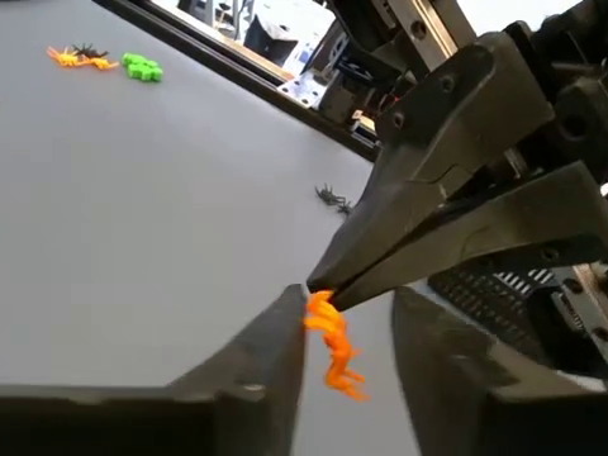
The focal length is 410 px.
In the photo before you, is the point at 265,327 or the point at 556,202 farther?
the point at 556,202

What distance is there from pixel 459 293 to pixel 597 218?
0.26 meters

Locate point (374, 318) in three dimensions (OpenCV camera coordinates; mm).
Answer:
(53, 69, 312)

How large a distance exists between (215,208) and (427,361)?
26.9cm

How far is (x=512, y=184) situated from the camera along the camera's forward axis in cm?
11.9

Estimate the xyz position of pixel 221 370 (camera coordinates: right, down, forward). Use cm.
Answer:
(-1.2, 2.1, 6.1)

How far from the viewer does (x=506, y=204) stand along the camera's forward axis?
0.12m

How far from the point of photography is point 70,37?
1.402ft

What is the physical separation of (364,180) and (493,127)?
1.227 ft

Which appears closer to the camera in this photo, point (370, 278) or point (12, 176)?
point (370, 278)

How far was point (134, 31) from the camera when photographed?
1.687ft

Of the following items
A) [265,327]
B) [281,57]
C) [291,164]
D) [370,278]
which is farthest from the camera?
[281,57]

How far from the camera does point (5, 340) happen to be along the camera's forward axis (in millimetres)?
182

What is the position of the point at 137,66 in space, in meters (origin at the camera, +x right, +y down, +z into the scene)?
(-0.178, -0.172, 0.433)

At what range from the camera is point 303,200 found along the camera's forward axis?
393 millimetres

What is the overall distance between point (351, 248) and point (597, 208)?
0.07 meters

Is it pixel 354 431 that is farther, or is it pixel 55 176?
pixel 55 176

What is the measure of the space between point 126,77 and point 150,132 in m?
0.10

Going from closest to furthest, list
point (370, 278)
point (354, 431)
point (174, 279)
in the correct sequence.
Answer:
point (370, 278), point (354, 431), point (174, 279)

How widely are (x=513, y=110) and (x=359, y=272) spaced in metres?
0.06

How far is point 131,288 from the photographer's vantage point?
0.766ft

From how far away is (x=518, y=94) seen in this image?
115mm

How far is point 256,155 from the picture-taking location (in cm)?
42.0
